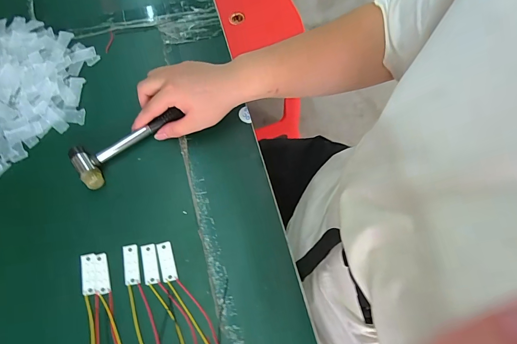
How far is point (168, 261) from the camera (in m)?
0.375
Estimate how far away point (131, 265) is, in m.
0.376
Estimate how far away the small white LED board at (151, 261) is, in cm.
37.7
